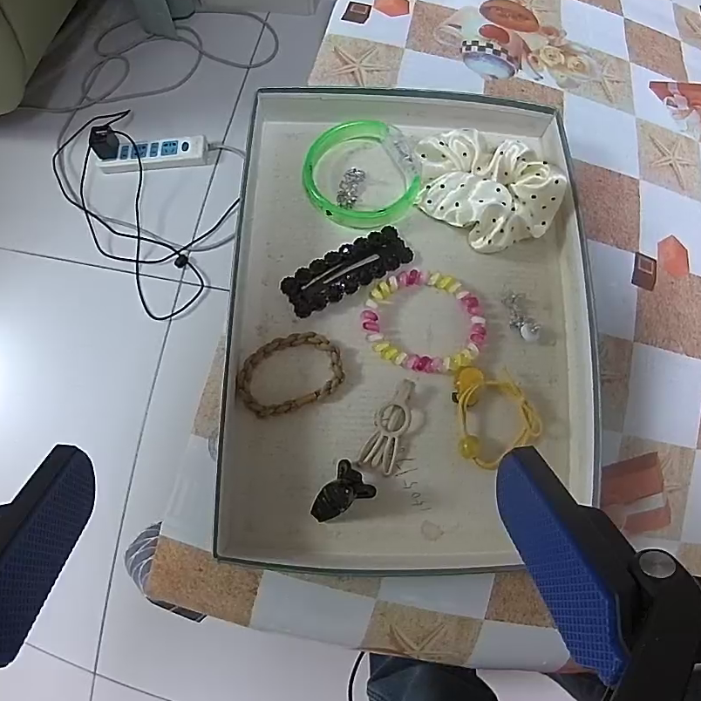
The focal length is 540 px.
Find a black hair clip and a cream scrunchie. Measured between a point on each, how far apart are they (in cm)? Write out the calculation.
Black hair clip: pixel (358, 262), depth ≈ 32.4 cm
Cream scrunchie: pixel (504, 192), depth ≈ 30.4 cm
Offset across the image ≈ 9.8 cm
Depth offset = 32.4 − 30.4 = 2.0 cm
Distance = √(offset across the image² + depth offset²) = √(9.8² + 2.0²) = 10.0 cm
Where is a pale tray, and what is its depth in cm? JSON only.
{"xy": [431, 519], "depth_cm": 28.1}
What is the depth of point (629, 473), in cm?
28.1
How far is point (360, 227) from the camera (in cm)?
33.4
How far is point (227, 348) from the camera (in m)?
0.286
